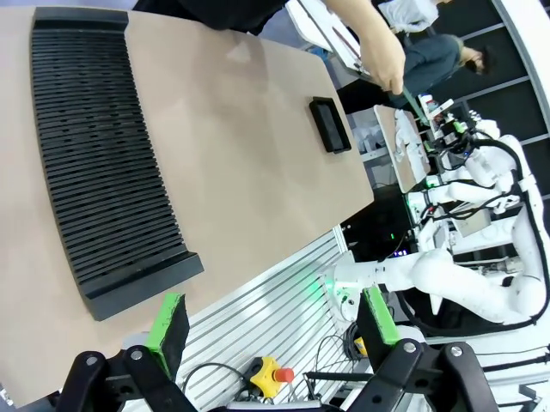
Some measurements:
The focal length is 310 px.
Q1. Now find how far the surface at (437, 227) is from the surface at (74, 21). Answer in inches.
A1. 105.8

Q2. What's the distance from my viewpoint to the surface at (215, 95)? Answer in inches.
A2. 24.8

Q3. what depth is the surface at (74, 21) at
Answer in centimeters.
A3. 36.0

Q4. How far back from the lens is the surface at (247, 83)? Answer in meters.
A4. 0.721

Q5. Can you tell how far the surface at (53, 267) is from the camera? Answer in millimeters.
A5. 318

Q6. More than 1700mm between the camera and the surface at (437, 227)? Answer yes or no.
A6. Yes.

